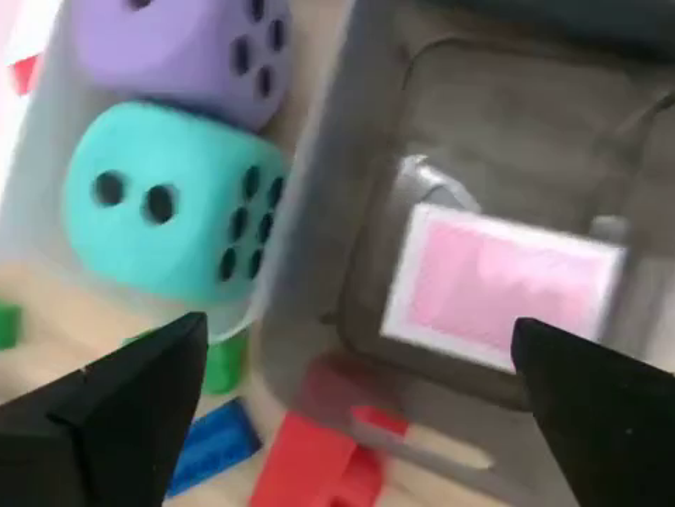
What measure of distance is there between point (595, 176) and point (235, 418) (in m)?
0.224

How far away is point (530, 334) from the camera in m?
0.101

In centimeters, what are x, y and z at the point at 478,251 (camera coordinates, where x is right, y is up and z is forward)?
(6.5, 0.1, 21.3)

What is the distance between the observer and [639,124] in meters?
0.220

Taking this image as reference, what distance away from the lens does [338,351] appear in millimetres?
254

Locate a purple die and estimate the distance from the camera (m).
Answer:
(186, 51), 0.186 m

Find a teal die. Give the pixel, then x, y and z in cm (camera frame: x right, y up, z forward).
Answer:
[163,197], at (-7.3, 2.3, 18.9)

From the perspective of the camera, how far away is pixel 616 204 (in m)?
0.222

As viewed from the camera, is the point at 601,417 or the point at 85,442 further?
the point at 601,417

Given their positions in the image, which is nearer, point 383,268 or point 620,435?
point 620,435

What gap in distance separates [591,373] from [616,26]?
18.8 cm

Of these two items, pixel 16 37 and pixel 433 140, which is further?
pixel 16 37

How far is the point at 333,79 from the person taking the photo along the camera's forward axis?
229 mm

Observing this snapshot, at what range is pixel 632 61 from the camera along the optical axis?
218 millimetres

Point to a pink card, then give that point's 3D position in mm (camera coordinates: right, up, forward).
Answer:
(504, 288), at (75, -16, 210)

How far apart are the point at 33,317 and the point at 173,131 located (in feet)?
0.699

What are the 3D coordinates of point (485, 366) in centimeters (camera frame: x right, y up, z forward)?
(7.5, -5.7, 23.3)

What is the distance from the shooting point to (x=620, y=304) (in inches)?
8.68

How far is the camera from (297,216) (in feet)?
0.648

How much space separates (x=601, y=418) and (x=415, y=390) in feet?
0.558
